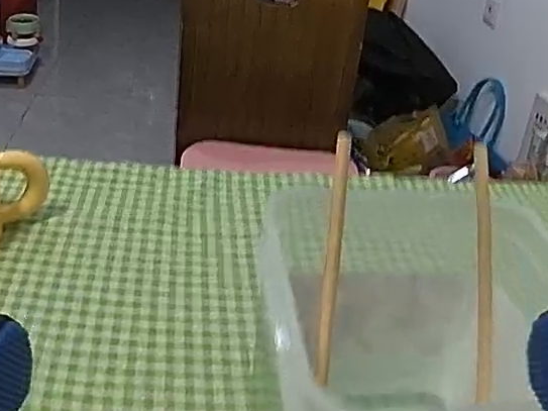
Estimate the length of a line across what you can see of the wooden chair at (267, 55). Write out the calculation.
Physical size ≈ 37.8 cm
Endpoints: (179, 47), (358, 65)
Apparent size = √((358 − 179)² + (65 − 47)²) = 180 px
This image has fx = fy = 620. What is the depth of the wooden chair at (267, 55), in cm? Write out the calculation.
Distance = focal length × physical size / apparent size = 620 × 37.8 / 180 = 130.2 cm
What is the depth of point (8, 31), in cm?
282.2
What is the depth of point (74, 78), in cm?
284.6
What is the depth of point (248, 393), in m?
0.406
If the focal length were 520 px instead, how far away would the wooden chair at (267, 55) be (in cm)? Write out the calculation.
Distance = focal length × physical size / apparent size = 520 × 37.8 / 180 = 109.2 cm
